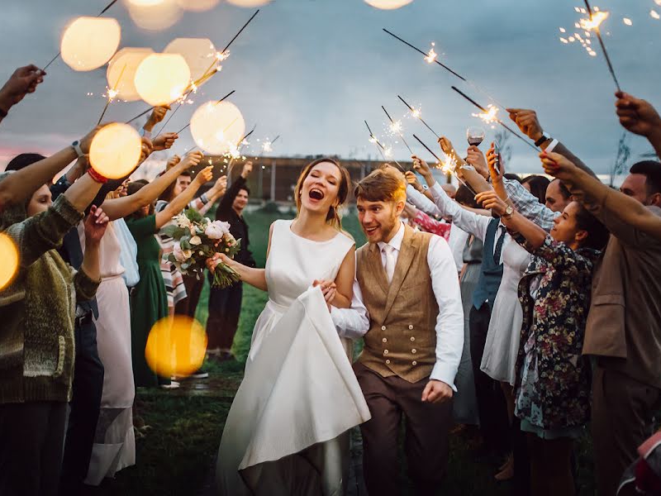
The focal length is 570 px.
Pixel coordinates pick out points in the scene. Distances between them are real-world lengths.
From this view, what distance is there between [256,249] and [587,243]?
2069 centimetres

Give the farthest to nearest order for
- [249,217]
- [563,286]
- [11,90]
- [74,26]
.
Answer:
1. [249,217]
2. [74,26]
3. [563,286]
4. [11,90]

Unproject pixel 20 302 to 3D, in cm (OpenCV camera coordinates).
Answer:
(-185, 33, 335)

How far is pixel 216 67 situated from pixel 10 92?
1.97 meters

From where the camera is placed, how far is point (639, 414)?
3521 mm

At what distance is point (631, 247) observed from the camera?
3.49 m

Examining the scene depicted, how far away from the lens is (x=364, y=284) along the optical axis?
14.4 ft

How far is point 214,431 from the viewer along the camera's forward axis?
6.64 metres

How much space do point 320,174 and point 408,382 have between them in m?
1.81

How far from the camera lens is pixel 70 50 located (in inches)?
183

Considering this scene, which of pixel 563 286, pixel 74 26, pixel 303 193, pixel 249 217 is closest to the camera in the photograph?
pixel 563 286

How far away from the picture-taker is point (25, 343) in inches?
133

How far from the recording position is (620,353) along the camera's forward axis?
136 inches

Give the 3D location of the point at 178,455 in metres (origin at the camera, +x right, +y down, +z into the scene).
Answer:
(-1.57, 2.15, 5.87)

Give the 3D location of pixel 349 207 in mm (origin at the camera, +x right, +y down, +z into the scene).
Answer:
(1255, -2603, 37071)

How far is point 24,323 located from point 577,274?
3565 mm

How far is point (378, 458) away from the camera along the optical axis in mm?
3958

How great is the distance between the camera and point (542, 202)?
6.17 metres

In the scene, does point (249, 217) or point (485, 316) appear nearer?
point (485, 316)

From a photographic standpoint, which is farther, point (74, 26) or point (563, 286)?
point (74, 26)

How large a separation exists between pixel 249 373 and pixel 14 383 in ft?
4.89

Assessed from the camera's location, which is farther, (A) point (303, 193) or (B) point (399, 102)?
(B) point (399, 102)

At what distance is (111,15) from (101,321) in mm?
3011
